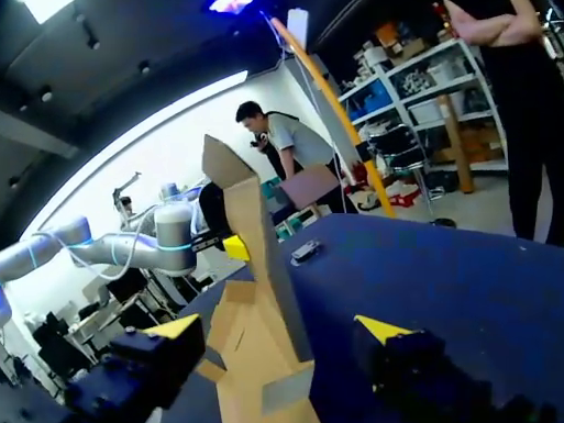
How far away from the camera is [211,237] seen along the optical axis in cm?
33.9

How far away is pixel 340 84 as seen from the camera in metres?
3.21

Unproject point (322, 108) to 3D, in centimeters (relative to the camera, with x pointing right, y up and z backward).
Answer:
(64.8, 164.4, -335.9)

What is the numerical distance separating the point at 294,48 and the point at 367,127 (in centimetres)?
252.6

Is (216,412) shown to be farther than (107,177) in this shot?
No

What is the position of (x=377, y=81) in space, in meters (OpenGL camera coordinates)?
(1.163, 1.598, -2.313)

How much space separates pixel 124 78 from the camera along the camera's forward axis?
223.8 cm

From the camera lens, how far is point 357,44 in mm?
2444

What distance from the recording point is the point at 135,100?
259.9 centimetres

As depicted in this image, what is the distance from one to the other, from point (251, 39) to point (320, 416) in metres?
4.15

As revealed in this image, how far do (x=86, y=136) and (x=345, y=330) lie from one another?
3.91 meters

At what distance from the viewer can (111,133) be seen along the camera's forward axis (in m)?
2.55

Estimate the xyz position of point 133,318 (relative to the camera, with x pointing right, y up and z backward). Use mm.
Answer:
(-1760, -1230, -2096)

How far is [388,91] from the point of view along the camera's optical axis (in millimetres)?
2230

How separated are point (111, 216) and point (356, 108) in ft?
13.02

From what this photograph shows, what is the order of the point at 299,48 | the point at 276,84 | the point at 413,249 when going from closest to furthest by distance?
1. the point at 413,249
2. the point at 299,48
3. the point at 276,84

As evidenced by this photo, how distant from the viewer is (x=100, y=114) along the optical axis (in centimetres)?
243.5

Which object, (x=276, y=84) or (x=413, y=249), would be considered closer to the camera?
(x=413, y=249)

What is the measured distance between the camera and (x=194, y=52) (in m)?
2.65

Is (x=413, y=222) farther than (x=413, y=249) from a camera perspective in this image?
Yes

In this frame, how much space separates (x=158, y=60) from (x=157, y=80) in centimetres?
36.1

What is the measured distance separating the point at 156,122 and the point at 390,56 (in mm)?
3091

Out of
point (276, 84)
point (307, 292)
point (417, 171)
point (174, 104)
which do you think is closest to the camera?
point (307, 292)
